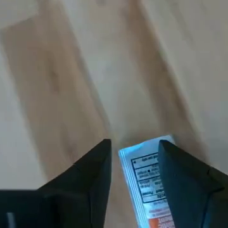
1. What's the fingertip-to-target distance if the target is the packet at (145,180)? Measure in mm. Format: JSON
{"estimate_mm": 15}
